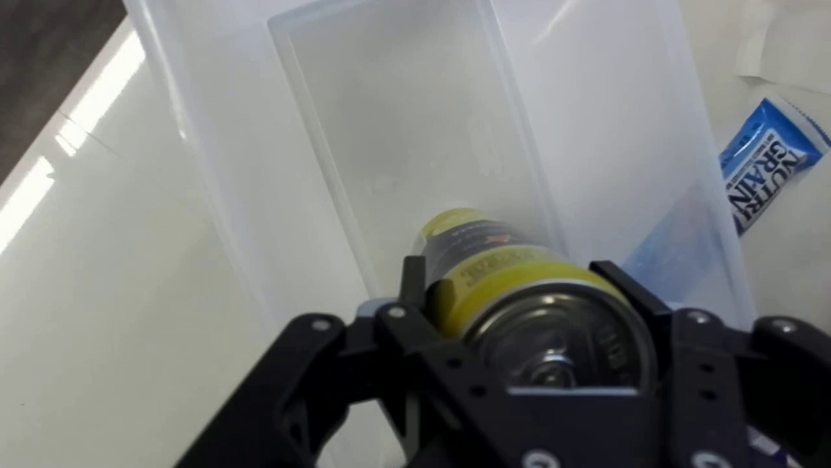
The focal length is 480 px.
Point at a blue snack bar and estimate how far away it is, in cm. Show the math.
Position in the image: (780, 143)
Edges: (726, 191), (805, 116)
Apparent size = √((805 − 726)² + (191 − 116)²) = 109 px
Real size ≈ 6.6 cm
Depth = focal length × real size ÷ apparent size = 480 × 6.6 ÷ 109 = 29.1 cm
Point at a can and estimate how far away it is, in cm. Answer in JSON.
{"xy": [552, 327], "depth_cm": 12.8}
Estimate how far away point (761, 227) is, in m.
0.293
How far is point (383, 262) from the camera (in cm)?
28.5
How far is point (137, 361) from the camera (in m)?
0.288
